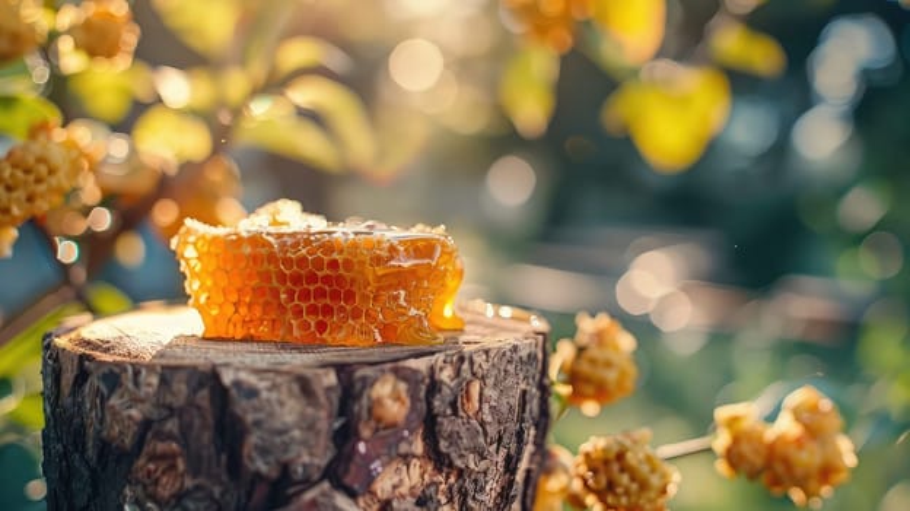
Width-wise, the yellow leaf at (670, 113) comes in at 5.2 cm.
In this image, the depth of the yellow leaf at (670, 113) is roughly 73.9 cm.
